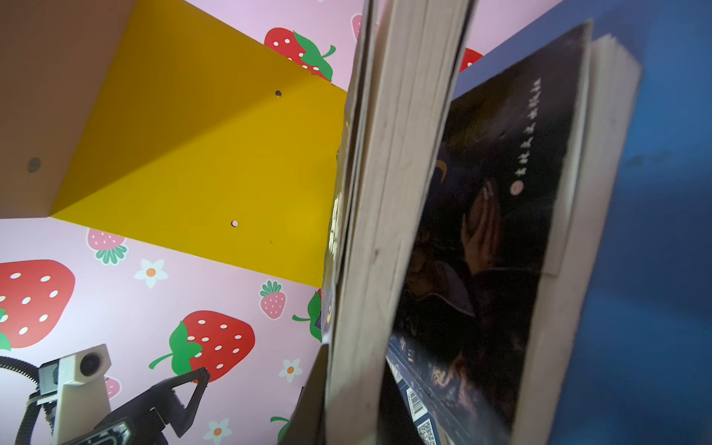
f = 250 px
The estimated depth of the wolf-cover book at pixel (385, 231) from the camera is 5.7 cm.
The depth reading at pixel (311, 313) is 69.7 cm.
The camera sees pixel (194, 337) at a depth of 60.3 cm.
